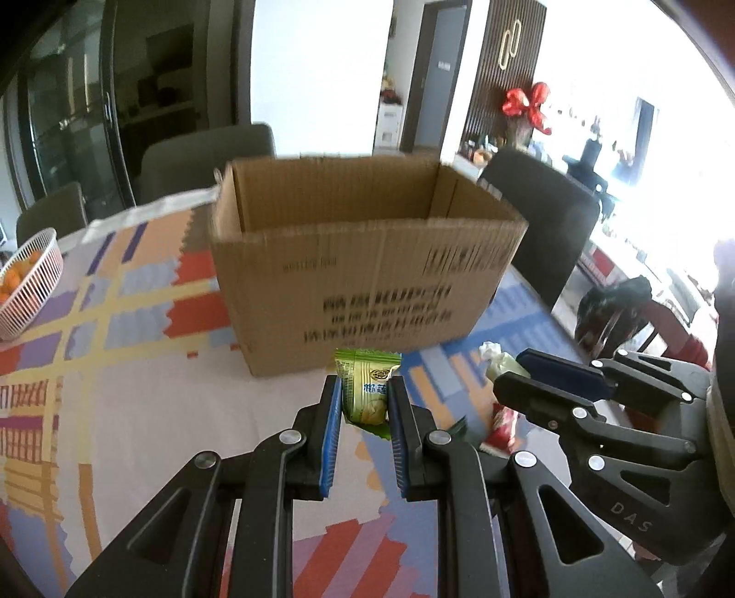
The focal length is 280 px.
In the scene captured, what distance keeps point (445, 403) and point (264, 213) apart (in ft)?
0.856

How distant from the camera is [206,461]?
67mm

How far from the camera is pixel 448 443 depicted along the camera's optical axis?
0.077 metres

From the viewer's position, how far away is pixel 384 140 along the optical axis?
10.113 feet

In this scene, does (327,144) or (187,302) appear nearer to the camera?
(187,302)

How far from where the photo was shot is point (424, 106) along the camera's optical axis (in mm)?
2686

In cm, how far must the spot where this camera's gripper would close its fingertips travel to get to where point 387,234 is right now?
8.7

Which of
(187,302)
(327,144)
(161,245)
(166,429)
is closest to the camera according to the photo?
(166,429)

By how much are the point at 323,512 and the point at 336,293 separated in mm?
165

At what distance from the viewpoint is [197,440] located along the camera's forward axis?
0.195 meters

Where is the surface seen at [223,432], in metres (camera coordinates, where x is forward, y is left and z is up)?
(0.205, 0.121, -0.102)

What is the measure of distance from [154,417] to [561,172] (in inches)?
37.01

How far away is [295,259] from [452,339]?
198 millimetres

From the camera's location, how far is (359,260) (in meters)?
0.170

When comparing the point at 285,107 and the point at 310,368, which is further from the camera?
the point at 285,107

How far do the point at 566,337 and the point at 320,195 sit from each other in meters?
0.367

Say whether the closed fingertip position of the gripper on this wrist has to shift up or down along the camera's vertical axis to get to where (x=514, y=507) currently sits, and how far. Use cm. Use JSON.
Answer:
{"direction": "down", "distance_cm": 1.8}

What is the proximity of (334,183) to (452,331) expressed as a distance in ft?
0.632

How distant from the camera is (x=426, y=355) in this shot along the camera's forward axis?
11.20 inches

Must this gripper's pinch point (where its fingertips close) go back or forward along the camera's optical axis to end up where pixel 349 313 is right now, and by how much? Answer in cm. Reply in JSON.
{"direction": "forward", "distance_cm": 7.5}

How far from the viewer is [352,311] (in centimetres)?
20.5

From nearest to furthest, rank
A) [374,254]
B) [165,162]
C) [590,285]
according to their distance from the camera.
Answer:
[374,254] < [165,162] < [590,285]

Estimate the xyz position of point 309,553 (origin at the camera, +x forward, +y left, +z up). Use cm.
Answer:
(15.1, 4.0, -17.8)

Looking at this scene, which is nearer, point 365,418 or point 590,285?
point 365,418

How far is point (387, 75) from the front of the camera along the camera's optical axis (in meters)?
2.806

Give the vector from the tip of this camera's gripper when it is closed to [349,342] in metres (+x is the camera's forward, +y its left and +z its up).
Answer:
(0.105, 0.012, 0.010)

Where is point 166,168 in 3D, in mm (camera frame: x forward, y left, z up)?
(506, 491, 358)
